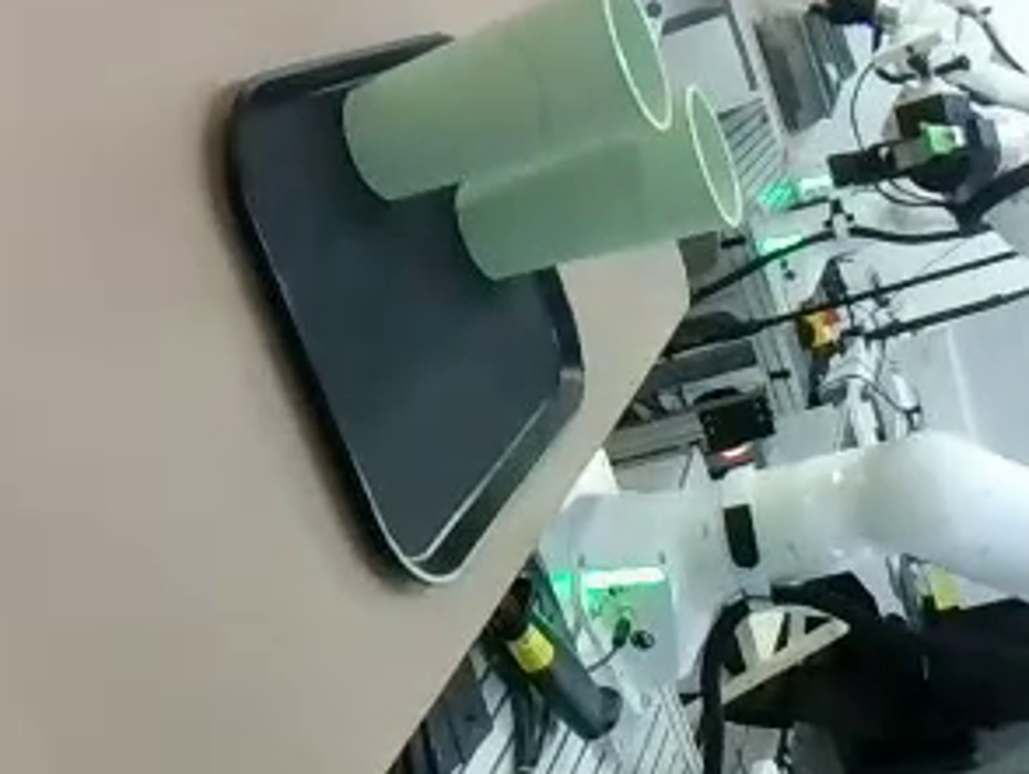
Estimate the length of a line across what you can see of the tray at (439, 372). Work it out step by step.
True span ~ 26.3 cm
Edge pixels: (310, 64), (504, 502)
Span in the image = sqrt((504 - 310)**2 + (502 - 64)**2) = 479 px
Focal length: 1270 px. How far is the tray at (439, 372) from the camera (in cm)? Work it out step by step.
Depth = focal length * true span / span in the image = 1270 * 26.3 / 479 = 69.7 cm
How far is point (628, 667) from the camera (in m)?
1.178
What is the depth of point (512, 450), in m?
0.752
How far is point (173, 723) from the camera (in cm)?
44.0
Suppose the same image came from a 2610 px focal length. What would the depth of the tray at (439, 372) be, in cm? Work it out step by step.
Depth = focal length * true span / span in the image = 2610 * 26.3 / 479 = 143.3 cm
